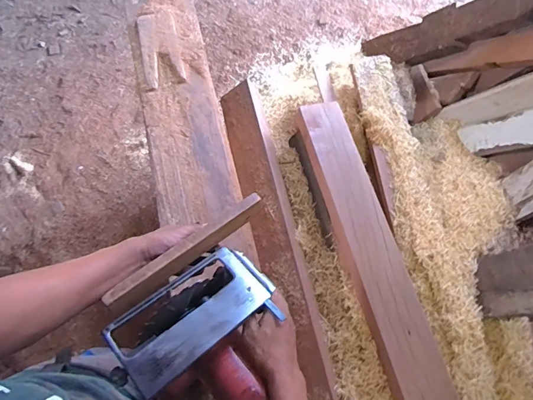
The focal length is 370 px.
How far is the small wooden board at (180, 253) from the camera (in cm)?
62.9
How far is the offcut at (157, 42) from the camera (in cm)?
106.2
